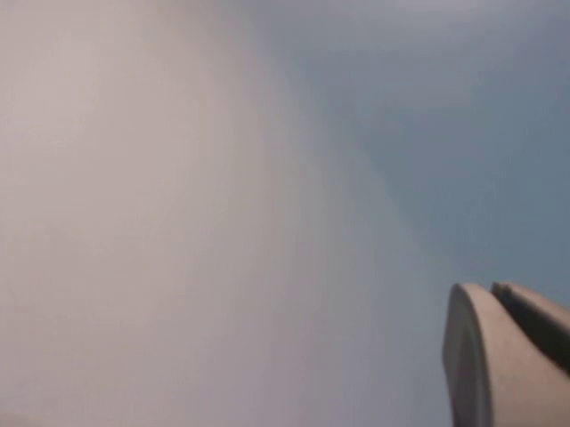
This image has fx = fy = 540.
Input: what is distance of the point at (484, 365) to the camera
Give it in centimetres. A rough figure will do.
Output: approximately 8 centimetres
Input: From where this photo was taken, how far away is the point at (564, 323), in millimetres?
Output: approximately 95 millimetres
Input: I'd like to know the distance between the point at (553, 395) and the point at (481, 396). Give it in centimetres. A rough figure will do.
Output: approximately 1 centimetre
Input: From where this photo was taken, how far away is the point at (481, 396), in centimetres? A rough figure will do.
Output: approximately 8 centimetres
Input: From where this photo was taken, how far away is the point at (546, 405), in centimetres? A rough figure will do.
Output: approximately 7 centimetres
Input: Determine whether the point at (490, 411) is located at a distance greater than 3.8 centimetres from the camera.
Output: yes
